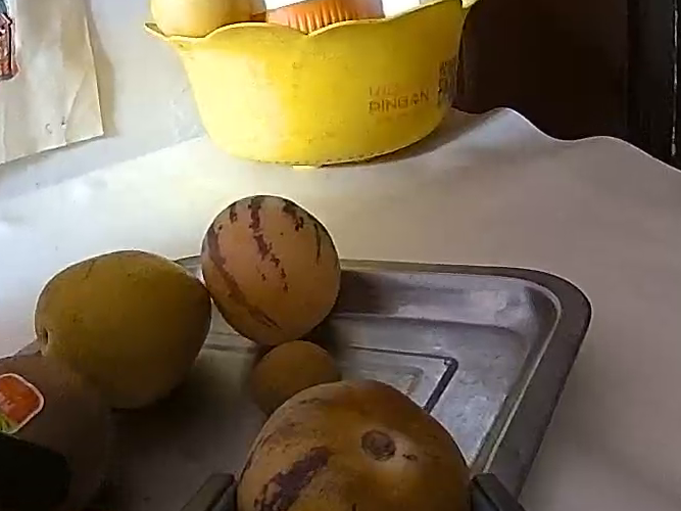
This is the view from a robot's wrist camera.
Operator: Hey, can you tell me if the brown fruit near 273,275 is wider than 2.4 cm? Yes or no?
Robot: yes
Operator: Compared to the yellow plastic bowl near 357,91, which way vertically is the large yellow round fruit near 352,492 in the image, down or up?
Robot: down
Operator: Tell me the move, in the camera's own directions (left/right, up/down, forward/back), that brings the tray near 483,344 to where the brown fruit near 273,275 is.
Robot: left 7.4 cm, up 2.4 cm, back 0.4 cm
